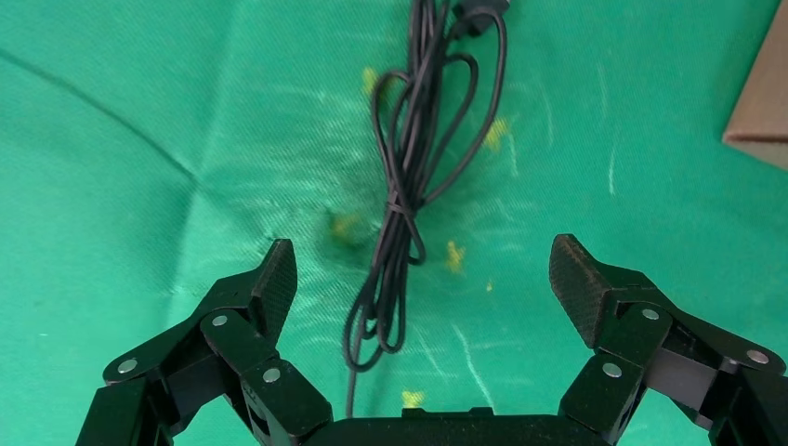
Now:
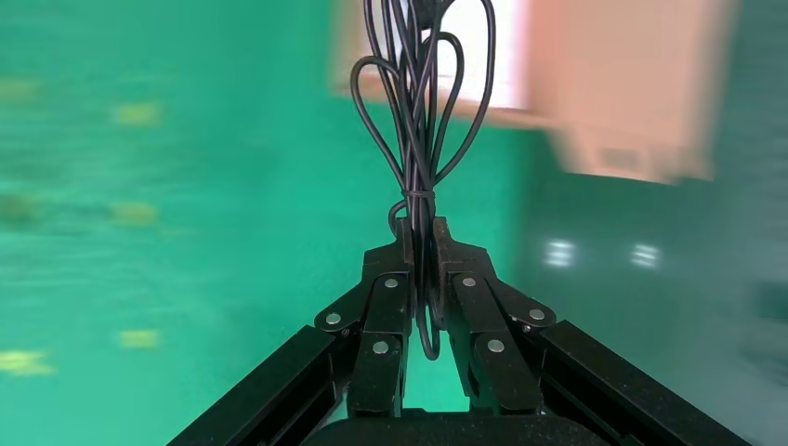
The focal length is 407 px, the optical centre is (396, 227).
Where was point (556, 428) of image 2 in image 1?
on the gripper
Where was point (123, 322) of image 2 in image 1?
[410, 375]
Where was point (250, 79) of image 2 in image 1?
[629, 101]
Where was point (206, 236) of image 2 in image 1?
[521, 291]
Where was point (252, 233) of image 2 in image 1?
hidden
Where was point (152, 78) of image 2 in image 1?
[529, 87]
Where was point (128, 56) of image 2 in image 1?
[513, 55]
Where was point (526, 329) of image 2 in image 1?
on the gripper
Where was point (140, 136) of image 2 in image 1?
[494, 158]
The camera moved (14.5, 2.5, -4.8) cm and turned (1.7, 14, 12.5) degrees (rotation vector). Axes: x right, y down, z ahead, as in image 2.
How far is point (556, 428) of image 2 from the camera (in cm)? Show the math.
Same point in image 1: it moves with the camera, so can't triangulate
Depth by eye ≈ 6.5 cm
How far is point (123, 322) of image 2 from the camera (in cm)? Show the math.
Same point in image 1: (410, 375)
Lens distortion: small
Corrected for the turn = (410, 375) rotated by (-1.7, -14, -12.5) degrees = (344, 395)
Shift in x = 344 - 123 = 221 px
Pixels from centre = 344 - 396 = -52 px
Depth = (focal length · move right - pixels from centre · move ahead) / shift = (407 · 14.5 - (-52) · (-4.8)) / 221 = (5901.5 - 249.6) / 221 = 5651.9 / 221 = 25.6 cm
